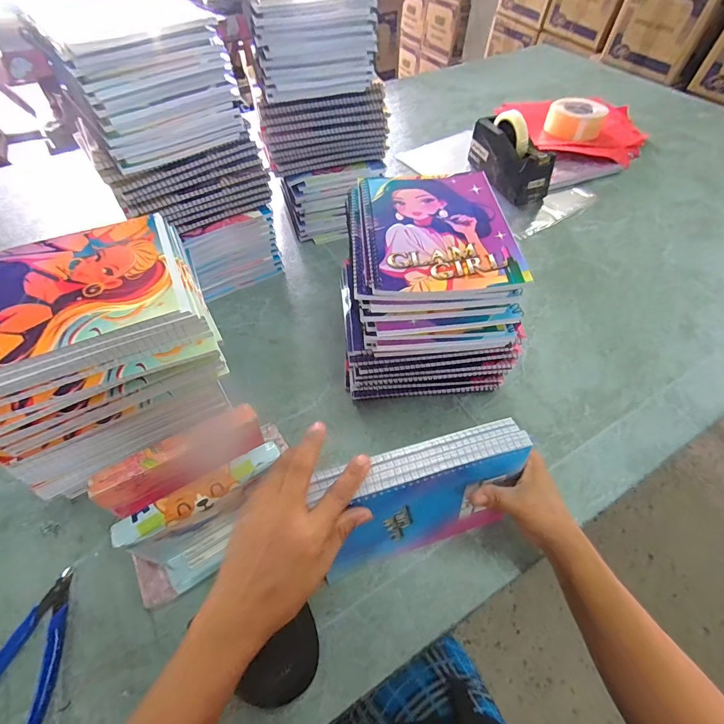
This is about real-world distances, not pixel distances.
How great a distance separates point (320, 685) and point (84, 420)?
32.8cm

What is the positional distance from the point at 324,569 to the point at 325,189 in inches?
23.53

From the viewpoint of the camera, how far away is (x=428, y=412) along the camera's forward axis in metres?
0.511

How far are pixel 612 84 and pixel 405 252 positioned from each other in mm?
1335

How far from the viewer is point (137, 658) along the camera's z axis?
0.362m

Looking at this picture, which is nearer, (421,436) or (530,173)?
(421,436)

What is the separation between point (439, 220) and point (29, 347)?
1.268 ft

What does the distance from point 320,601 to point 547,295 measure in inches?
21.83

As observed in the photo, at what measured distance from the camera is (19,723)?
34.0cm

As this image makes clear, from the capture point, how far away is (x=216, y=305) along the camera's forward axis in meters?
0.630

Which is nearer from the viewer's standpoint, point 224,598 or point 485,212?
point 224,598

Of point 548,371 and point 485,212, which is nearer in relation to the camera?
point 485,212

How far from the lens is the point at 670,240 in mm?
717

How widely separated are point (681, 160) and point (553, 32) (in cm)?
170.7

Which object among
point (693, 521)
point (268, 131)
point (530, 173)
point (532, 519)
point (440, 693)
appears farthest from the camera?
point (693, 521)

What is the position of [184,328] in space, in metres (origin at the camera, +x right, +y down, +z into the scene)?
(-0.153, -0.029, 0.330)

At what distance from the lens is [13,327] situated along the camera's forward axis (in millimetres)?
302

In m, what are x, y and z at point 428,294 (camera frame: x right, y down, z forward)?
(0.061, -0.062, 0.352)

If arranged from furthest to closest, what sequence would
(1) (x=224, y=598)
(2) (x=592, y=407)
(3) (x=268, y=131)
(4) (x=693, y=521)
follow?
(4) (x=693, y=521)
(3) (x=268, y=131)
(2) (x=592, y=407)
(1) (x=224, y=598)

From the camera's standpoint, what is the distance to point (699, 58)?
1.486m

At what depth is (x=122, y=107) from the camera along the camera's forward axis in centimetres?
41.7

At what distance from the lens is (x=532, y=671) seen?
1065 millimetres

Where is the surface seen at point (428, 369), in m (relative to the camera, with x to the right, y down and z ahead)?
(0.081, 0.009, 0.468)
